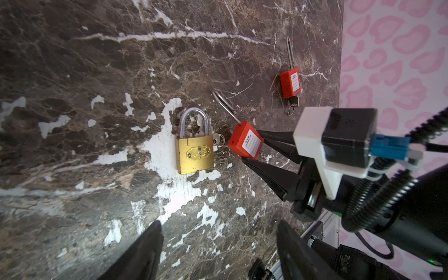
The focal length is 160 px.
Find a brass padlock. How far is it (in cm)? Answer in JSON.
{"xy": [195, 154], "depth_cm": 18.5}
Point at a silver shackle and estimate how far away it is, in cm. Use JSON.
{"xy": [192, 110], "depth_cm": 18.4}
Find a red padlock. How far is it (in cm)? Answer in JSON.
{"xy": [246, 141], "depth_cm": 21.4}
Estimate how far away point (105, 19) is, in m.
0.139
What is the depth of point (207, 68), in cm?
20.7
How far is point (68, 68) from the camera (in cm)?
12.6
